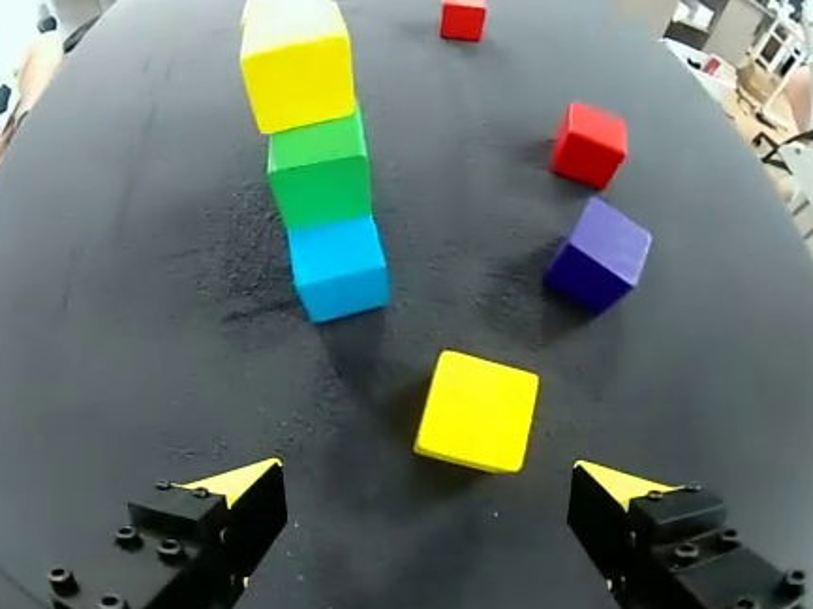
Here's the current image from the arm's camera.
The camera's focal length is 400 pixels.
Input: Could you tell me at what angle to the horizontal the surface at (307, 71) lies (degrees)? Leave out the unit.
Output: 83
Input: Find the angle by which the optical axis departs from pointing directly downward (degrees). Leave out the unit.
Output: 24
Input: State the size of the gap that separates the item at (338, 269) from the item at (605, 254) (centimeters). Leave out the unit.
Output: 6.3
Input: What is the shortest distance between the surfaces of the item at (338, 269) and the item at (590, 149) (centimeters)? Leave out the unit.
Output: 10.5
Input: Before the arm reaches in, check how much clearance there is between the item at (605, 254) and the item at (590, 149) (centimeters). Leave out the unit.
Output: 3.9
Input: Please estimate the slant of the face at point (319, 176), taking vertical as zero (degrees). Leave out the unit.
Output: 5
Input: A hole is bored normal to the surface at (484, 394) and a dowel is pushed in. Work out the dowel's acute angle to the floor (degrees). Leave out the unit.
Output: 87
